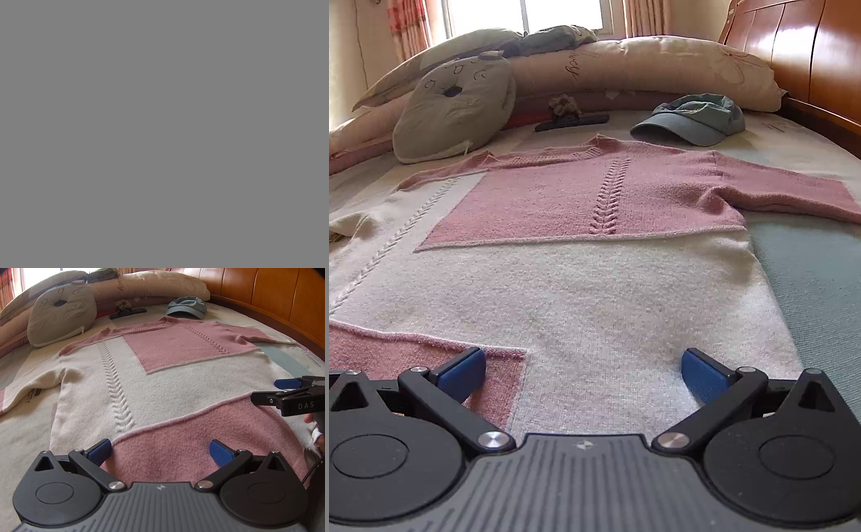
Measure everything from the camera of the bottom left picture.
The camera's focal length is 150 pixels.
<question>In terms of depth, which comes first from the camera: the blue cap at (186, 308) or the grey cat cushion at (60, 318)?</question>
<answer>the grey cat cushion</answer>
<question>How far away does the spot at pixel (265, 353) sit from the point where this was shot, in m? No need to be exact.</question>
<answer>about 0.30 metres</answer>
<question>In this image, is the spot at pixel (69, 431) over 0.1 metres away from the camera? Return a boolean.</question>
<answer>true</answer>
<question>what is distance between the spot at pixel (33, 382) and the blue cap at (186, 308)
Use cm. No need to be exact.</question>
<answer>about 56 centimetres</answer>
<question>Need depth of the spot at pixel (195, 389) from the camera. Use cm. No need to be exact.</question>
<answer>about 21 centimetres</answer>
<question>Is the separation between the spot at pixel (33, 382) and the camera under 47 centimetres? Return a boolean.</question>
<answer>true</answer>
